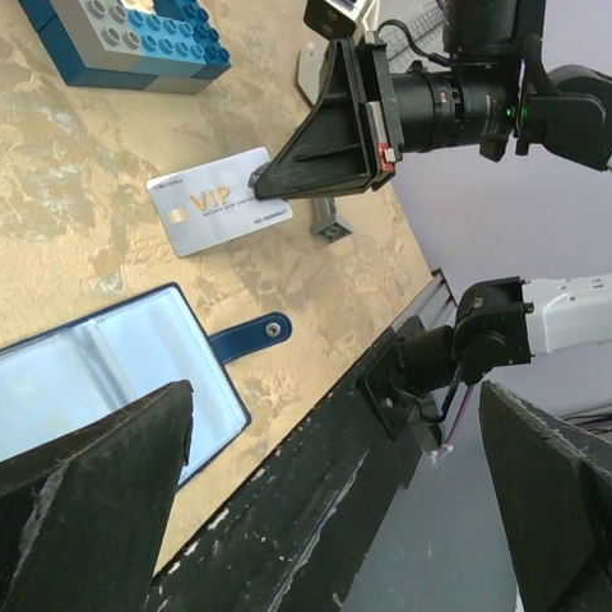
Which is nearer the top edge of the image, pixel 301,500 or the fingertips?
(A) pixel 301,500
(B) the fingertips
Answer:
B
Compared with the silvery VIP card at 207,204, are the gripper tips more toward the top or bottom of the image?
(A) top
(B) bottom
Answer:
B
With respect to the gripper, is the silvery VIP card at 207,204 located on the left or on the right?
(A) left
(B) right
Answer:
A
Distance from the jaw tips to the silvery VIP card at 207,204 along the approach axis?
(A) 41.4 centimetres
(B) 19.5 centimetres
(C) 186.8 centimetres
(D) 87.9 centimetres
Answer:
B
